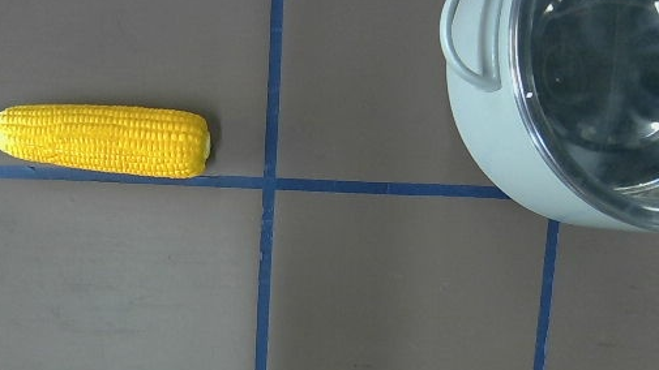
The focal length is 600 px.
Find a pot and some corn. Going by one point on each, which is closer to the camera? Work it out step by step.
Pot: pixel (493, 116), depth ≈ 39.2 cm
Corn: pixel (94, 141), depth ≈ 43.8 cm
Compare the depths: 39.2 < 43.8
Closer: pot
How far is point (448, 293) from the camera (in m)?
0.509
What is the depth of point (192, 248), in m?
0.496
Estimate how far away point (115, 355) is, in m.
0.503
